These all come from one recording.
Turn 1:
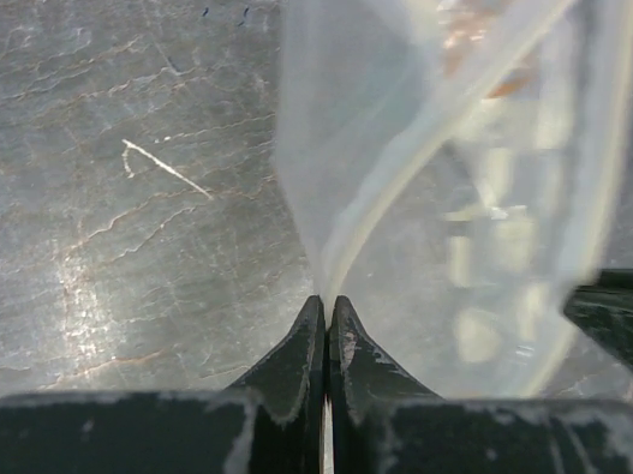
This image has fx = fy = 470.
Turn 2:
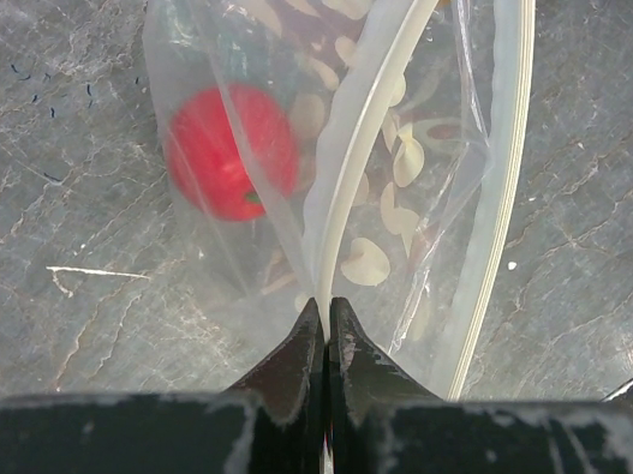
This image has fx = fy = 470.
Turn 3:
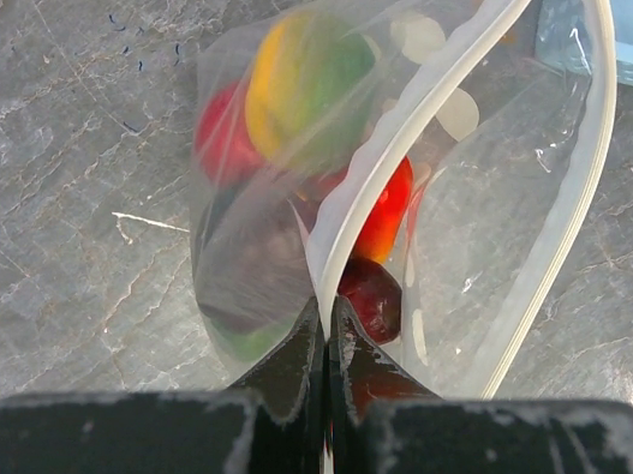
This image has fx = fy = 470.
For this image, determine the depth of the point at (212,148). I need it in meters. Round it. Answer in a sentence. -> The camera is 0.33 m from the point at (212,148).
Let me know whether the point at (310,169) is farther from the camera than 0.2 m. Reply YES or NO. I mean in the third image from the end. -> YES
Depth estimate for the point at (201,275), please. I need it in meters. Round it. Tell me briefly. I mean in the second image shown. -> Somewhere near 0.34 m.
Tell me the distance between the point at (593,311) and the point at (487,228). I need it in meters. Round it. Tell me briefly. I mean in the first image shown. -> Just about 0.28 m.
